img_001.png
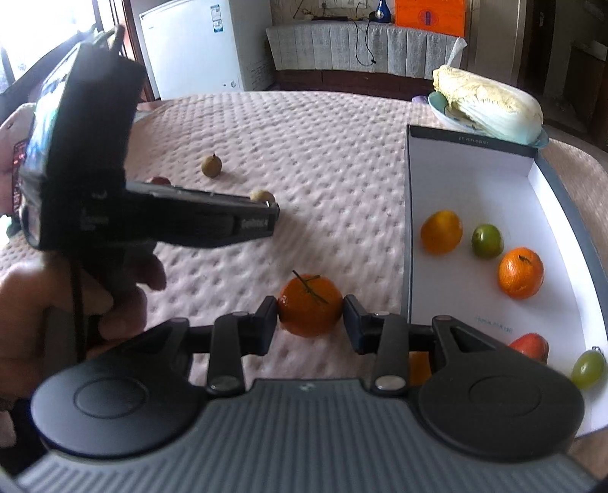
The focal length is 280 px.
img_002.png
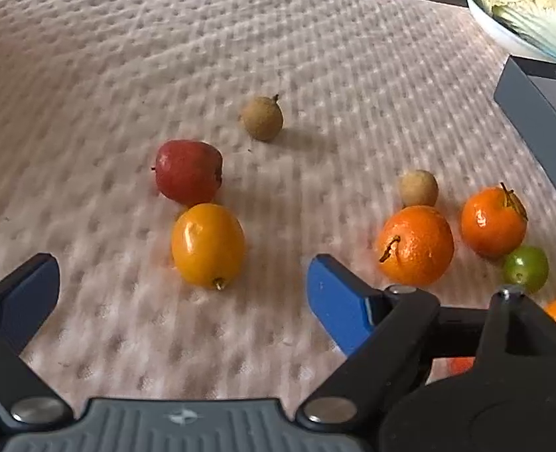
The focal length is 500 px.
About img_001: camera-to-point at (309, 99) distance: 0.46 metres
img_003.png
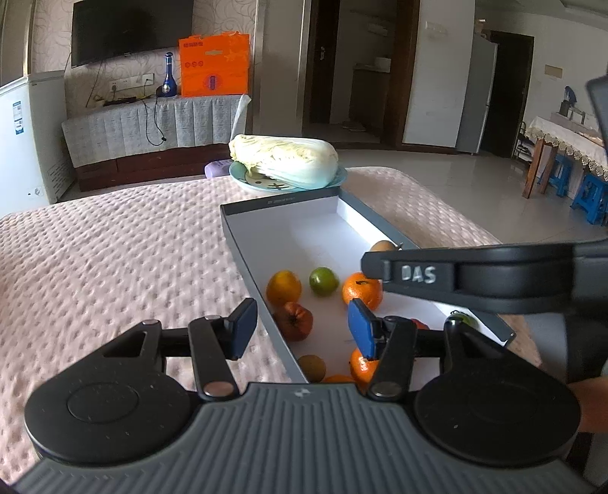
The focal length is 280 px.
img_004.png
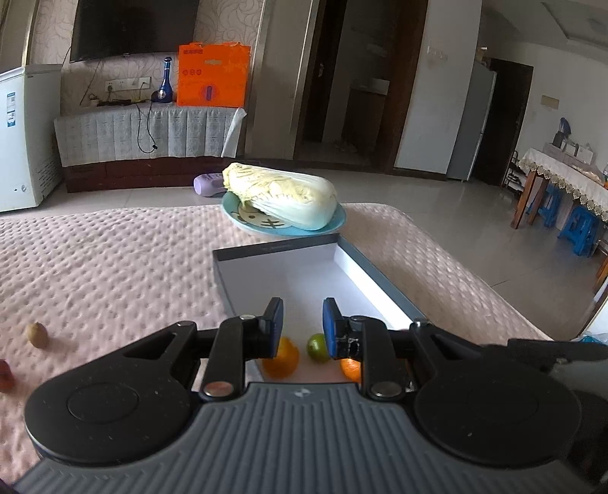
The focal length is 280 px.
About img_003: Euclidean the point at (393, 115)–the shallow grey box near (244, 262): 2.68 metres
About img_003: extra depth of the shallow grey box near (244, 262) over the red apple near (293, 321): 0.04 metres
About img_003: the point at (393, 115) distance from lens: 2.46 metres
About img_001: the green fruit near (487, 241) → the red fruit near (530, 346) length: 0.09 metres
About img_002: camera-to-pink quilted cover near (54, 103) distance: 0.28 metres
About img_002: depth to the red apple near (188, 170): 0.24 metres
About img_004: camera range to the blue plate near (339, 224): 0.44 metres
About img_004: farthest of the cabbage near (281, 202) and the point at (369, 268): the cabbage near (281, 202)
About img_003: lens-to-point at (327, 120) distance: 3.30 metres
